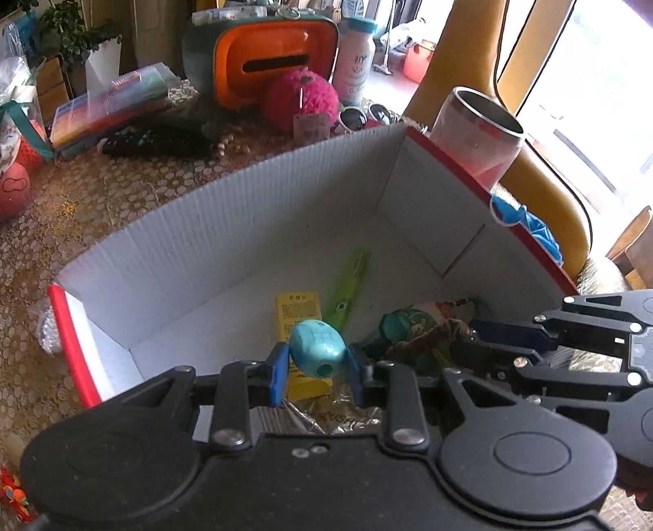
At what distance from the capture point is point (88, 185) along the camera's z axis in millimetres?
279

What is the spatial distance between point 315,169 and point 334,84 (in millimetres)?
274

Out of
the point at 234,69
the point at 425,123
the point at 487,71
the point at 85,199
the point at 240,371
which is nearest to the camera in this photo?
the point at 240,371

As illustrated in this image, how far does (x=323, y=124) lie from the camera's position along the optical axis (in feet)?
1.11

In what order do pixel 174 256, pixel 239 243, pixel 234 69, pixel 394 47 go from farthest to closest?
1. pixel 394 47
2. pixel 234 69
3. pixel 239 243
4. pixel 174 256

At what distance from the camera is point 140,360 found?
199 millimetres

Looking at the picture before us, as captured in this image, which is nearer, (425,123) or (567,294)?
(567,294)

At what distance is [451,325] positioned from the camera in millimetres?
166

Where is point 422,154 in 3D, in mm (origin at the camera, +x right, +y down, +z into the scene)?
(85, -103, 227)

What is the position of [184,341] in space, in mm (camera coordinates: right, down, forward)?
(-104, 48, 214)

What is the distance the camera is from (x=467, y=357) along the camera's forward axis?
149mm

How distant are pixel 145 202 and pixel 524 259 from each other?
0.36 metres

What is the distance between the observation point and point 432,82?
610 millimetres

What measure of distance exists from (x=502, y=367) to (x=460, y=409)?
80mm

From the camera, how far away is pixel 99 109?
29.3 centimetres

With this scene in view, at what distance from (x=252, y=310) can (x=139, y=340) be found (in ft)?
0.31

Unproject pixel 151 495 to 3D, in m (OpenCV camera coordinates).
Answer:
(-0.031, 0.040, 0.039)

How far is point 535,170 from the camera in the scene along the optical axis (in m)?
0.56

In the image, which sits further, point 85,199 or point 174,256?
point 85,199

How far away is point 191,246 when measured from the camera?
17.6 cm

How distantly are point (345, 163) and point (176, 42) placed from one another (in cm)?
146.3

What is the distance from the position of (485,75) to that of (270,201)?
2.241 feet

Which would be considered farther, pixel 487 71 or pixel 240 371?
pixel 487 71
